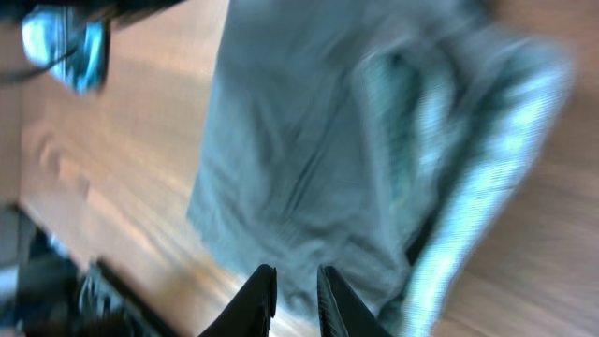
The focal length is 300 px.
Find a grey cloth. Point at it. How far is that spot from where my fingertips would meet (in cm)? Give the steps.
Where the fingertips would meet: pixel (296, 278), depth ≈ 9.5 cm
Grey cloth: pixel (386, 102), depth ≈ 24.9 cm
Ahead = object depth - fingertip depth = 24.9 - 9.5 = 15.4 cm
Right of the fingertips ≈ 7.3 cm
Down from the fingertips ≈ -8.8 cm
Straight-line distance = √(ahead² + right² + down²) = √(15.4² + 7.3² + (-8.8)²) = 19.2 cm
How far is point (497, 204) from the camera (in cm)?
21.7
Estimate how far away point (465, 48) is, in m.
0.219
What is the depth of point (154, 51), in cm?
41.1
